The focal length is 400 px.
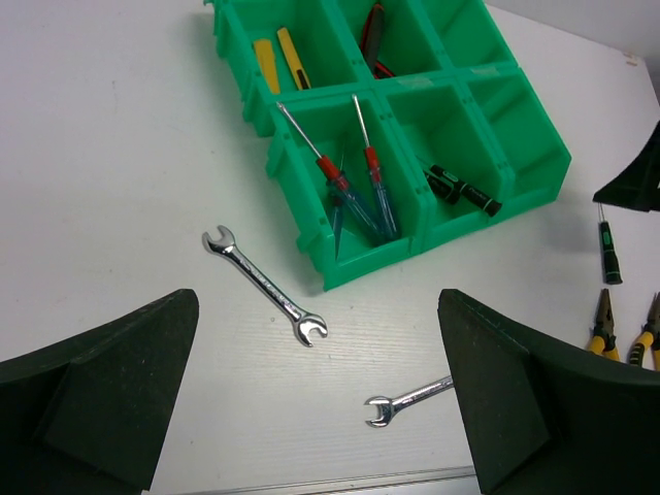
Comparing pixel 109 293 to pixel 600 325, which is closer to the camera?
pixel 109 293

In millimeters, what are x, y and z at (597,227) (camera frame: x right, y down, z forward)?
(396, -38, 596)

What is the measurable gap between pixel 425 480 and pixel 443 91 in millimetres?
427

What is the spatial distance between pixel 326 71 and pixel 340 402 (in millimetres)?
366

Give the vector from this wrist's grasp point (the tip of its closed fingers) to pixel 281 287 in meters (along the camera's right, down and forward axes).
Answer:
(-0.047, 0.018, 0.260)

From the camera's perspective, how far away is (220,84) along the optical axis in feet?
1.494

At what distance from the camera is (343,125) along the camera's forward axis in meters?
0.448

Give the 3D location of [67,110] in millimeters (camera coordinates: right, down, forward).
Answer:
(-261, -140, 391)

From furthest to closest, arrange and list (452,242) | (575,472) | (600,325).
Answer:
(600,325)
(452,242)
(575,472)

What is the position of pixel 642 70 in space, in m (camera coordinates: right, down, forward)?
(0.612, -0.360, 0.785)

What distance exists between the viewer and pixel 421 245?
436 millimetres

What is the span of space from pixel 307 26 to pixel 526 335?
48.2 cm

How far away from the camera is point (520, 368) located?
85mm

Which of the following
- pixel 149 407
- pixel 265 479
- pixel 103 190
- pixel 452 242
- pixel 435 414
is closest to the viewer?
pixel 149 407

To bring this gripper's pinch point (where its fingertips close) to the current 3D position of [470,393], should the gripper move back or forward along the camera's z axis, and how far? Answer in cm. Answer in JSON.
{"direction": "back", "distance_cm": 3.3}

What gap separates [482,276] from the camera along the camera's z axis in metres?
0.498

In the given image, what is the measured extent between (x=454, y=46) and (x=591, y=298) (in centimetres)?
40.9

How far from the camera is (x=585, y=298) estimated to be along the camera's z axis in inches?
21.42

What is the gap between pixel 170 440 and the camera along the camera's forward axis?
33.9 centimetres

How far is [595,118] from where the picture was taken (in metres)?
0.682

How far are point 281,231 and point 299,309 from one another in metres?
0.085

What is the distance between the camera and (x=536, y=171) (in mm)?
540

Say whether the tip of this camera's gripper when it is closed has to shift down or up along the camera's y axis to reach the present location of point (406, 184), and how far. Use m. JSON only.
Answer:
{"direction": "up", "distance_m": 0.086}

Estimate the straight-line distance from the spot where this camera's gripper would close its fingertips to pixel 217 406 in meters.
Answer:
0.261

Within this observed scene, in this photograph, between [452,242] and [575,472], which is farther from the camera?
[452,242]

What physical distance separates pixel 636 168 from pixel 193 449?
0.552 meters
